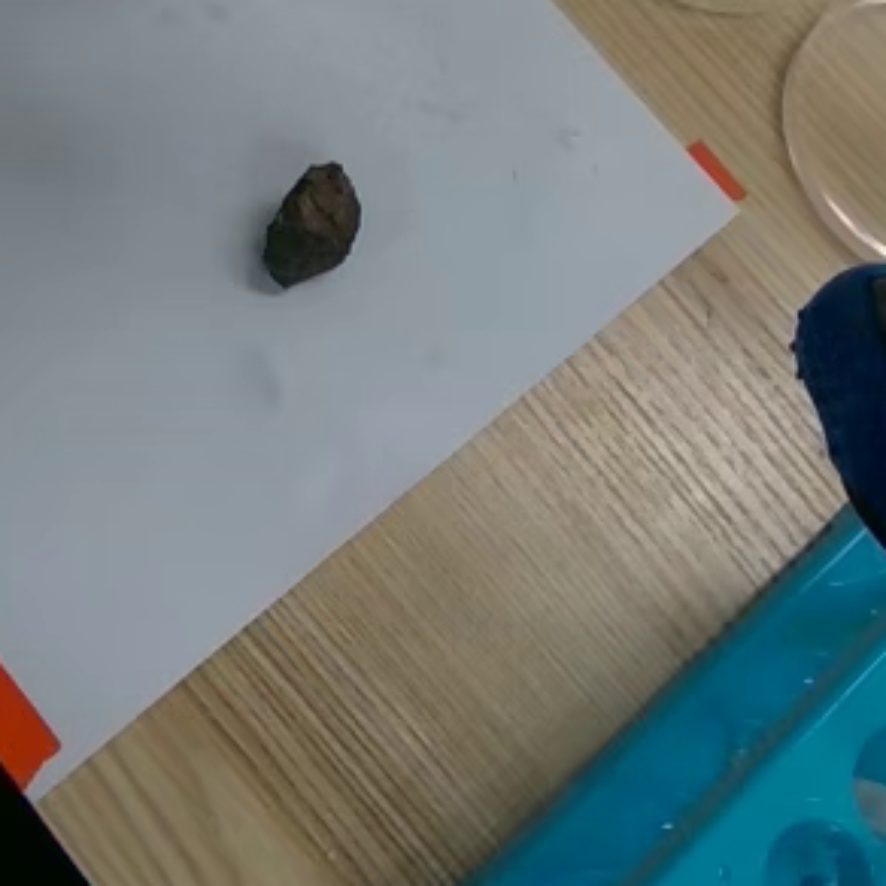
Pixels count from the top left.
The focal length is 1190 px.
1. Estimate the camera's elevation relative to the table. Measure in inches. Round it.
~10 inches
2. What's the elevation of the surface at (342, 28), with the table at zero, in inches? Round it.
~0 inches
